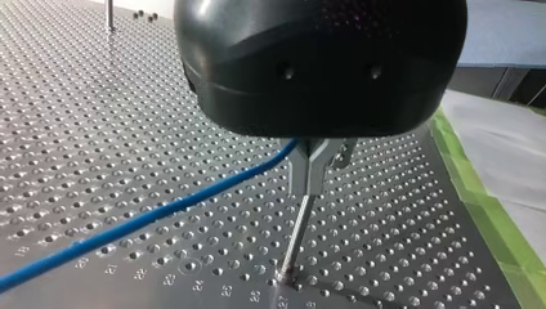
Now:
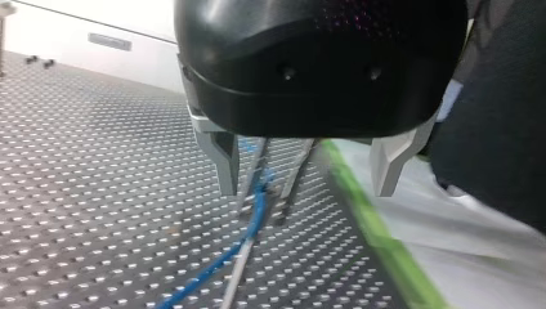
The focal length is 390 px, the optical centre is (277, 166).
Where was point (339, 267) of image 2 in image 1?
[419, 219]
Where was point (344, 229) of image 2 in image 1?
[430, 183]
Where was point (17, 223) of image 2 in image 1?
[123, 157]
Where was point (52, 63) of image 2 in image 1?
[155, 17]
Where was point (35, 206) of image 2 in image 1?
[137, 144]
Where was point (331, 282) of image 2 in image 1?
[407, 233]
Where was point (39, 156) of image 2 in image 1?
[141, 101]
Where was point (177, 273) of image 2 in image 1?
[255, 210]
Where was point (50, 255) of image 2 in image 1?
[149, 186]
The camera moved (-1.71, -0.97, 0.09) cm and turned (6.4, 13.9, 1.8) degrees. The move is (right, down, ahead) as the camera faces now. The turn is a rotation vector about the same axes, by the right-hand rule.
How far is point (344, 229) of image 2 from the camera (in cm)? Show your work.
Match in image 1: (430, 183)
Lens distortion: small
Without the rotation = (430, 183) rotated by (-6.4, -13.9, -1.8) degrees = (330, 222)
Shift in x = 330 − 344 = -14 px
Pixels from centre = 330 − 277 = 53 px
Depth = (focal length × move right − pixels from centre × move ahead) / shift = (390 × (-1.71) − 53 × 0.09) / (-14) = (-666.9 − 4.77) / (-14) = -671.67 / (-14) = 48.0 cm
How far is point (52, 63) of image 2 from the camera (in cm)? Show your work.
Match in image 1: (155, 17)
Lens distortion: small
Without the rotation = (155, 17) rotated by (-6.4, -13.9, -1.8) degrees = (43, 57)
Shift in x = 43 − 52 = -9 px, too small to triangulate
Depth ≈ 74.9 cm
